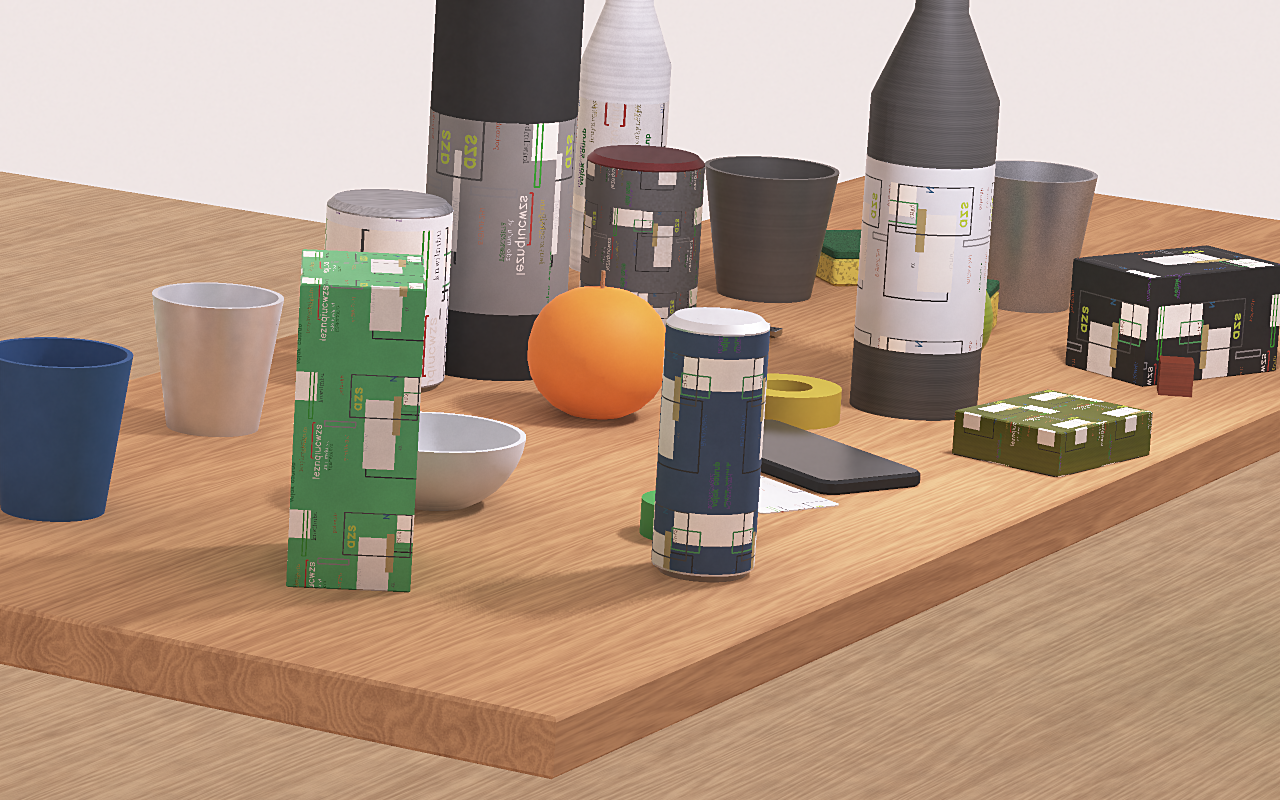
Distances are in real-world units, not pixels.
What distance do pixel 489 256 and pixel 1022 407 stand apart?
335 mm

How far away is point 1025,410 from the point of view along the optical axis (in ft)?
10.058

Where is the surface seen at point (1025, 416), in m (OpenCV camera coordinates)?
(0.219, 0.009, 3.050)

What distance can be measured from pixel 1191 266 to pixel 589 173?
0.378 m

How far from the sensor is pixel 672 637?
262.0 centimetres

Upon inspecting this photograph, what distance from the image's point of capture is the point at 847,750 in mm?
5710

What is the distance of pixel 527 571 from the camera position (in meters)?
2.732

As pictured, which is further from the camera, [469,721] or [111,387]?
[111,387]

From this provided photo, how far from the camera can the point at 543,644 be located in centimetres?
259.2

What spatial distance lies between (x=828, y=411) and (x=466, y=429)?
289mm

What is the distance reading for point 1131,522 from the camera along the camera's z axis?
683.7 cm

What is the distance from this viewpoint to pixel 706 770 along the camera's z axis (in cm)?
560.2

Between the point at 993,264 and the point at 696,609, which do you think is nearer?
the point at 696,609

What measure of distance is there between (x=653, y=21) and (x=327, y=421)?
912 millimetres

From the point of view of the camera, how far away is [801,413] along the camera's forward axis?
10.169 feet

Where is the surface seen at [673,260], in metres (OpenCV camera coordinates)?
(0.021, -0.087, 3.330)

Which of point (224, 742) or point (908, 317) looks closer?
point (908, 317)

